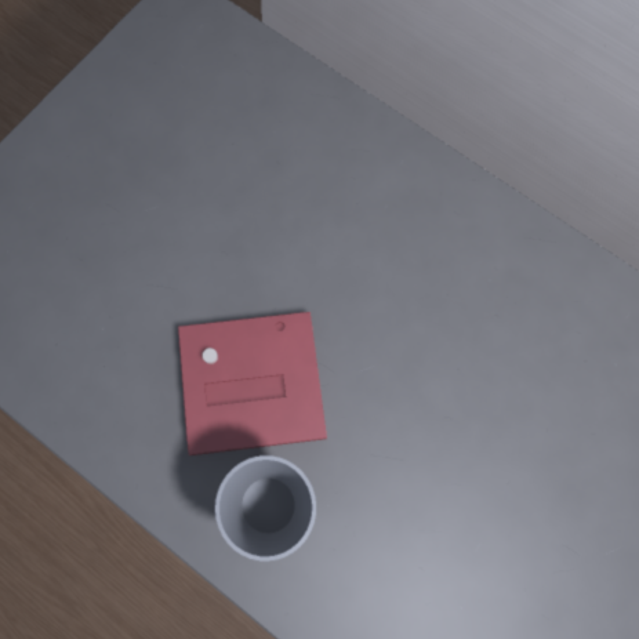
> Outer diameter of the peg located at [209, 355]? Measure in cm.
1.4 centimeters
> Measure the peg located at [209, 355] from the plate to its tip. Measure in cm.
0.8 centimeters
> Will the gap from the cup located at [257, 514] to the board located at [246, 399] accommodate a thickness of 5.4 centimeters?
no
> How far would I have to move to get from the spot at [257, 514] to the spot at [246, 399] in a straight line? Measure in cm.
10.7 centimeters
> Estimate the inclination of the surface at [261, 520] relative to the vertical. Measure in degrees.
89 deg
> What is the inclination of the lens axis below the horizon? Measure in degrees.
75 deg
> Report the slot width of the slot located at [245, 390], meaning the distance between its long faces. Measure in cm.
2.3 centimeters
